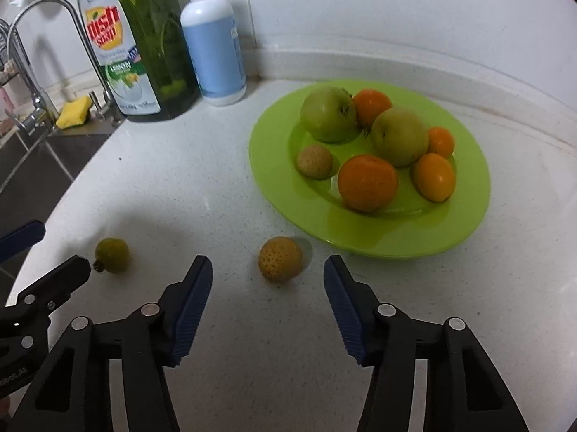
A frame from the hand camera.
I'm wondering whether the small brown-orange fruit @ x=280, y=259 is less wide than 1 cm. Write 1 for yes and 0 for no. 0
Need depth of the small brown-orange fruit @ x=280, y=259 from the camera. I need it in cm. 14.3 cm.
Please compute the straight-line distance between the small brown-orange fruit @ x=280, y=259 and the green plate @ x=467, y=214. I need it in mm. 142 mm.
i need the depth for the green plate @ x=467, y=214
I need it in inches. 5.7 in.
